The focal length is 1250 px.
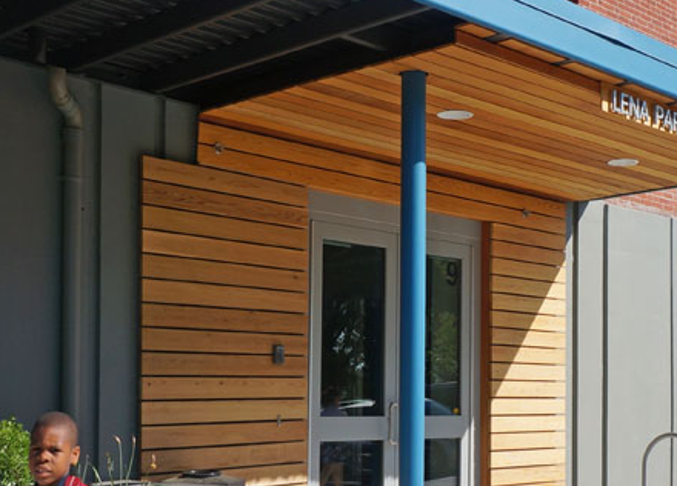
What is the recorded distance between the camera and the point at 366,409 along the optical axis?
1039cm

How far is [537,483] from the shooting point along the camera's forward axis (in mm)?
12295

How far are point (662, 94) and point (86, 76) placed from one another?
155 inches

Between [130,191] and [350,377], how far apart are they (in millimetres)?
2818

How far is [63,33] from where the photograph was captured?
302 inches

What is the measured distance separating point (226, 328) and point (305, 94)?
1.79 meters

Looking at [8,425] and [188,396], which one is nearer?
[8,425]

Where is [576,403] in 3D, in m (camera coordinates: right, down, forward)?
(2.39, 1.63, 12.80)

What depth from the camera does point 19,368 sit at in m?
7.54

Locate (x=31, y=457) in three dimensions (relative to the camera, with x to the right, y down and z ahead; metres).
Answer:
(-1.02, 0.71, 4.07)

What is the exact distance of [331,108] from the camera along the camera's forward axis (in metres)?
8.84

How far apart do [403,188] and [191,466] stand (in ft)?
8.04

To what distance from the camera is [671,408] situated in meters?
14.1

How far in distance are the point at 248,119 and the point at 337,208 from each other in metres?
1.47

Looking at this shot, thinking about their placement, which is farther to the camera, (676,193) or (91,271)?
(676,193)

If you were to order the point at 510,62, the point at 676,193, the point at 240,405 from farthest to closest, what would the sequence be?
the point at 676,193 → the point at 240,405 → the point at 510,62

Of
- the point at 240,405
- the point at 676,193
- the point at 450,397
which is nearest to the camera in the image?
the point at 240,405

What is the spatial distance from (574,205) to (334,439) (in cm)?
432

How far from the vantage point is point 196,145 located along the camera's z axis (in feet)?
29.5

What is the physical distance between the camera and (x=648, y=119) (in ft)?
29.1

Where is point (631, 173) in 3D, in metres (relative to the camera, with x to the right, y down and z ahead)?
(2.60, -0.62, 11.37)

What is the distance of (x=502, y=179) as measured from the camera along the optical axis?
11.5 m

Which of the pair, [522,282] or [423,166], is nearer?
[423,166]
